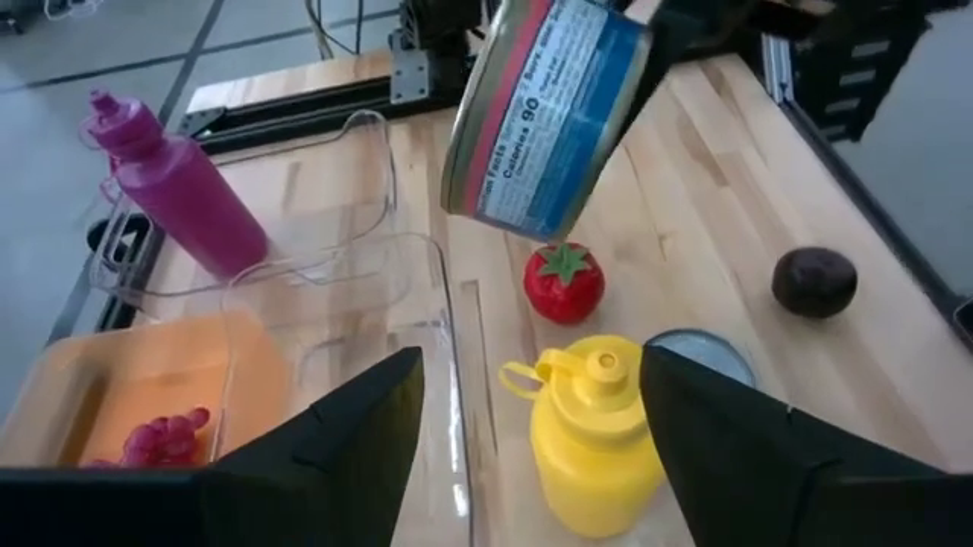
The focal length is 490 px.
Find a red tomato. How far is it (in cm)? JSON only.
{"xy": [563, 272], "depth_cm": 38.8}
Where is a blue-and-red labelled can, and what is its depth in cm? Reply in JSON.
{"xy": [549, 96], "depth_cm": 13.9}
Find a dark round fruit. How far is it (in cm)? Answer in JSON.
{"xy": [815, 275], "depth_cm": 36.8}
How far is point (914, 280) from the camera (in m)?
0.404
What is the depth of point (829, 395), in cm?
36.1
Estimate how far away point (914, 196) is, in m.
1.385
